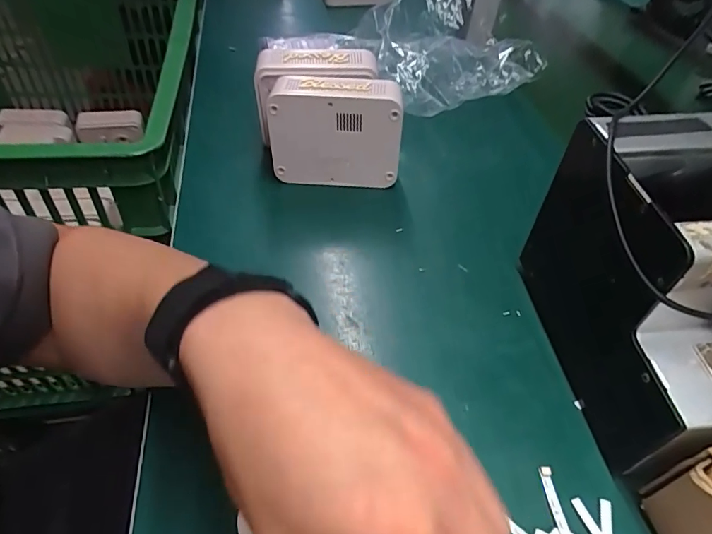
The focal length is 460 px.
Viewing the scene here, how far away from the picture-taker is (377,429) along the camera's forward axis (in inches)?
6.10

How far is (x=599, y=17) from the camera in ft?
4.092

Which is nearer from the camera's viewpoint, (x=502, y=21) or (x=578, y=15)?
(x=502, y=21)

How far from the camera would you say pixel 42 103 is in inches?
36.77

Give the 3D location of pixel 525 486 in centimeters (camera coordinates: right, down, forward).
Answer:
(10.5, 13.6, 28.1)

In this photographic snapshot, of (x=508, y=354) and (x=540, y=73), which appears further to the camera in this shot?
(x=540, y=73)

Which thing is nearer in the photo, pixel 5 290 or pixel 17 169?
pixel 5 290

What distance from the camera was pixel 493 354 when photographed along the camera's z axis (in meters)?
0.348

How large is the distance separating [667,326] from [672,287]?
1.74 inches

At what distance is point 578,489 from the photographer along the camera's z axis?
10.97 inches

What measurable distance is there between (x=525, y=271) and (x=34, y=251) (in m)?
0.359

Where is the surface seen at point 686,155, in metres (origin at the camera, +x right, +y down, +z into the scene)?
(0.199, -0.067, 0.273)

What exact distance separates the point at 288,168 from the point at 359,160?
0.236 feet

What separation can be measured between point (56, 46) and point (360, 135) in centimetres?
86.6

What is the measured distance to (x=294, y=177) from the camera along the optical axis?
18.61 inches

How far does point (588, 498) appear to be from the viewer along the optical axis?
276 millimetres

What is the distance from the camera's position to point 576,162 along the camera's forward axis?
1.033 feet

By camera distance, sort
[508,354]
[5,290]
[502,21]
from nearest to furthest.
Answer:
[5,290], [508,354], [502,21]

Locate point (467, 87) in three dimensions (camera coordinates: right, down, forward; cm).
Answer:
(15.3, -24.4, 62.1)

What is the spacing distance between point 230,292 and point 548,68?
495mm

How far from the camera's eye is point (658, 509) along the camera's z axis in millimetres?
259

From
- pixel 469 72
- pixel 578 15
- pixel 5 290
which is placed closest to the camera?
pixel 5 290

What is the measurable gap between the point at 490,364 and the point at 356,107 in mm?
250
